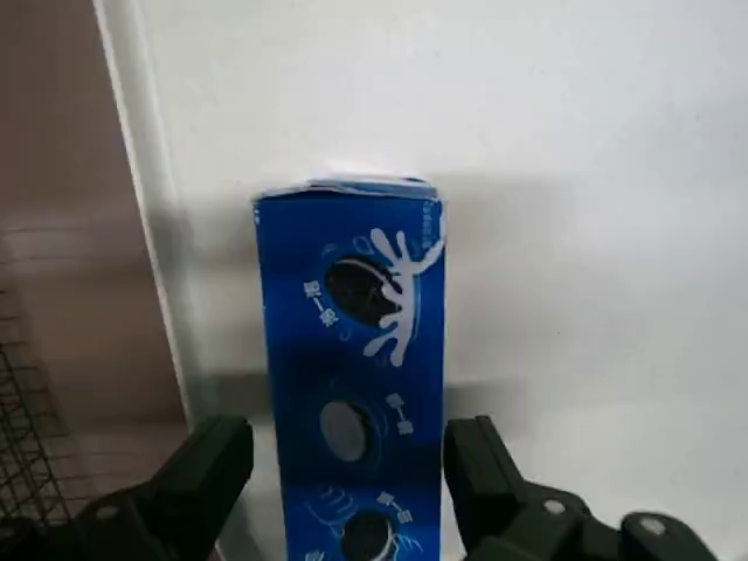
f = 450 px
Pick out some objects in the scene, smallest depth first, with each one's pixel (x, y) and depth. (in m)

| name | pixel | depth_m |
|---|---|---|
| blue cardboard box | [352, 271] | 0.127 |
| black wire basket | [30, 428] | 0.225 |

